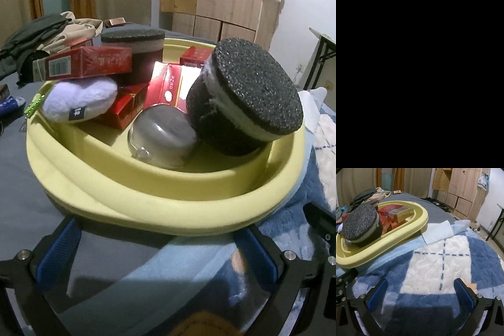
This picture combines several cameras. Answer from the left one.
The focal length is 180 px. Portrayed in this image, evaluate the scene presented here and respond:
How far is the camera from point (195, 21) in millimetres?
1462

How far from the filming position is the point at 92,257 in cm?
8.9

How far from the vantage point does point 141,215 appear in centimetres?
7.1

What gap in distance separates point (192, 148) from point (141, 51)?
0.100m

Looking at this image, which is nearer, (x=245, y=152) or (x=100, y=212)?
(x=100, y=212)

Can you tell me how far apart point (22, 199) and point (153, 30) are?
20.2cm

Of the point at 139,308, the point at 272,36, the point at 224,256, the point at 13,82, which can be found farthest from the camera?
the point at 272,36

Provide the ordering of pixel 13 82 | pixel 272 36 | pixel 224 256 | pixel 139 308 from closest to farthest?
pixel 139 308 < pixel 224 256 < pixel 13 82 < pixel 272 36

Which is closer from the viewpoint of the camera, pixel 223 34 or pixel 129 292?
pixel 129 292

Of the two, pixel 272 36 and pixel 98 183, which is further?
pixel 272 36

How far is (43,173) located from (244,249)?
12.0cm

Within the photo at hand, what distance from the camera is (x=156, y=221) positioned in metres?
0.071

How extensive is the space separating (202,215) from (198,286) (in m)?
0.045

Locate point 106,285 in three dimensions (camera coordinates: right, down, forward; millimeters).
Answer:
(-33, 66, 80)

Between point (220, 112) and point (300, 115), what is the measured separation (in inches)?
2.08

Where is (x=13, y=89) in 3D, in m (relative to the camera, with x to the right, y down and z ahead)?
(-0.269, -0.140, 0.203)

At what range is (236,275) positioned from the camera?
0.090 metres

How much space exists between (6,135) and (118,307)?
20.9 centimetres

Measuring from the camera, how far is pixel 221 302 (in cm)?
7.7

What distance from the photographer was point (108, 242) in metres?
0.095

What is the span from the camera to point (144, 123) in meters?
0.104

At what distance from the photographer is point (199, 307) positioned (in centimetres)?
7.5

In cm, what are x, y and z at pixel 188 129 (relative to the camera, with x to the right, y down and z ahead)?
(1.3, -2.4, 10.8)
